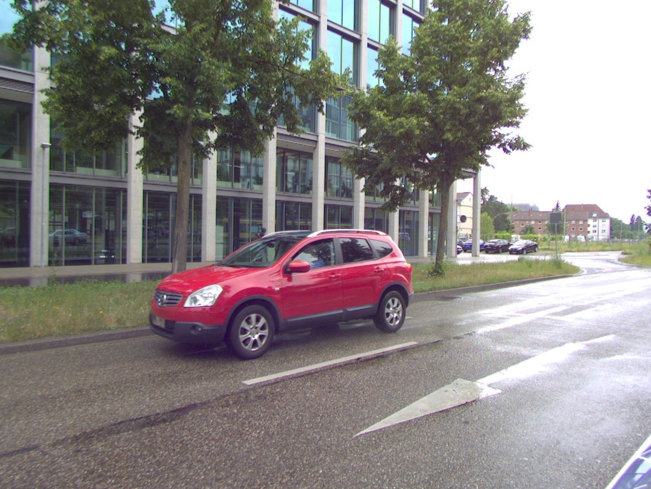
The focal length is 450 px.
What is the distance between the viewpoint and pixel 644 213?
3858 centimetres

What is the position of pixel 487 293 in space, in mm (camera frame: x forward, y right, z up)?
(12929, 4492, -1318)

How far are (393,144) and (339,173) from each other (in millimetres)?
16146

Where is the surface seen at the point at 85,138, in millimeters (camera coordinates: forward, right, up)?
(9508, -5319, 2263)

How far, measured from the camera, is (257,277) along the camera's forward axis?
5663 mm

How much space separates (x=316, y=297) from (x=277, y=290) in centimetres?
70

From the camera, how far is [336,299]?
651 centimetres

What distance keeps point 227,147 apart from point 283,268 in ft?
21.0

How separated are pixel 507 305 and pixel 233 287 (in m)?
7.24

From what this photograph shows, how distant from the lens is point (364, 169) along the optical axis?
17.9m

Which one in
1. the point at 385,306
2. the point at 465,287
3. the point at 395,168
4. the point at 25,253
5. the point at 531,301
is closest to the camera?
the point at 385,306

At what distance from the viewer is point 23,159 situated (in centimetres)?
1893

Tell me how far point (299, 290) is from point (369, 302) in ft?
4.61

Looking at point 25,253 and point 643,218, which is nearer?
point 25,253

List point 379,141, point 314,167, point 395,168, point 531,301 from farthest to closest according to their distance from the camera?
point 314,167
point 379,141
point 395,168
point 531,301

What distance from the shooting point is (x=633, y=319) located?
897 centimetres

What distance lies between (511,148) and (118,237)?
57.0ft

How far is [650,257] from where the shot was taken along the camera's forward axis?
34.2 m

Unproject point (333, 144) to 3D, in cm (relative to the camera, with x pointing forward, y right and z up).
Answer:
(2786, 47, 601)

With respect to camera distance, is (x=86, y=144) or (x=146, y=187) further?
(x=146, y=187)

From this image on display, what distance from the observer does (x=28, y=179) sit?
1771 centimetres

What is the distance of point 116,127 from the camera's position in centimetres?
878

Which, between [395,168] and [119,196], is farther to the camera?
[119,196]
